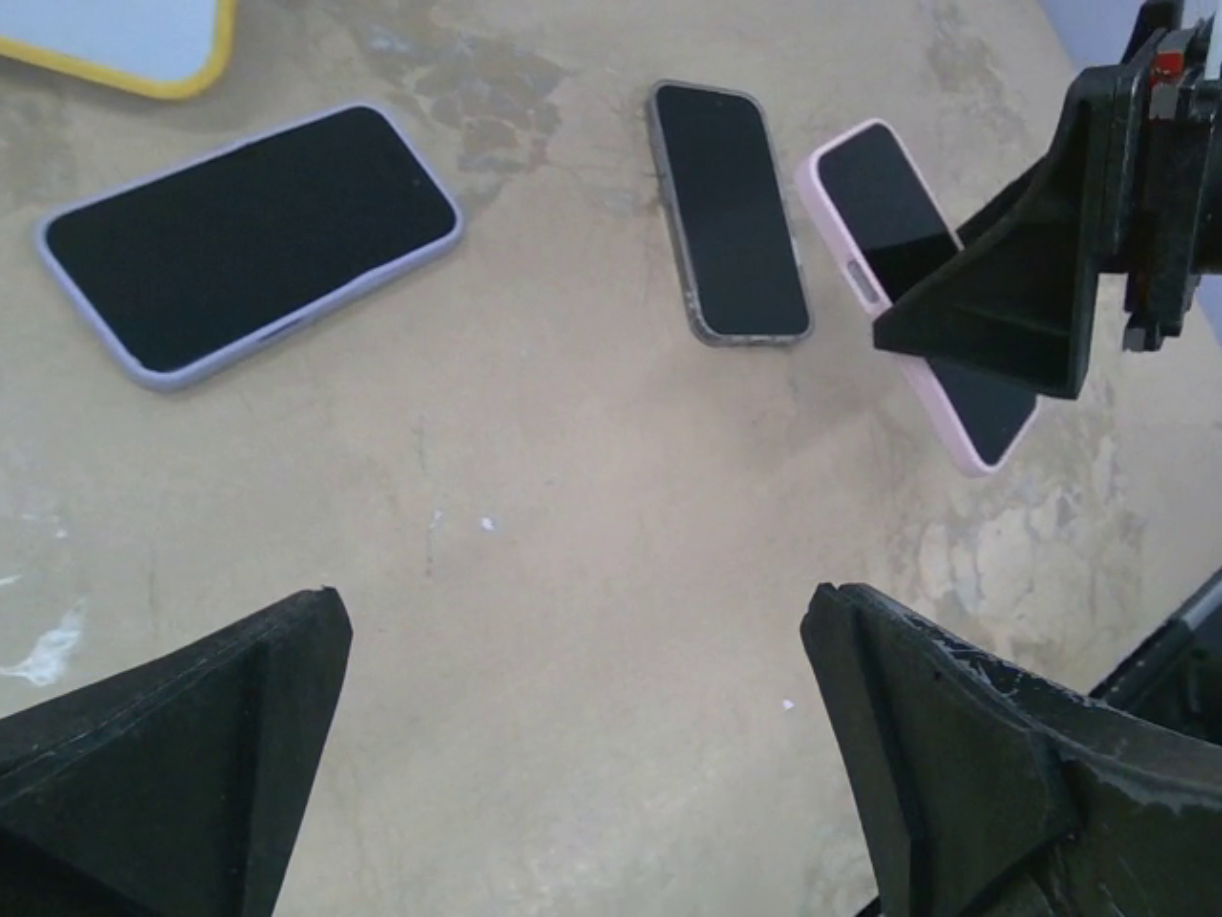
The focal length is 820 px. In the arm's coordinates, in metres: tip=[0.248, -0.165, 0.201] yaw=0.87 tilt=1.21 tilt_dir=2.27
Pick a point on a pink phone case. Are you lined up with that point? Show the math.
Pink phone case: at (808, 182)
Spot straight below the gripper: (394, 685)
Gap right in the image ≈ 0.119 m
Gap up in the image ≈ 0.185 m
Image right, in the arm's axes = (cos(yaw), sin(yaw)) = (cos(0.87), sin(0.87)) = (0.645, 0.764)
Image up, in the arm's axes = (-sin(yaw), cos(yaw)) = (-0.764, 0.645)
Move = gap right * image right + gap up * image up = 0.119 * (0.645, 0.764) + 0.185 * (-0.764, 0.645) = (-0.065, 0.210) m
Goal = tip + move = (0.248, -0.165) + (-0.065, 0.210) = (0.183, 0.045) m
Length of the move = sqrt((-0.065)^2 + 0.210^2) = 0.220 m
Lined up (within 0.02 m)? 0.220 >= 0.02, so no
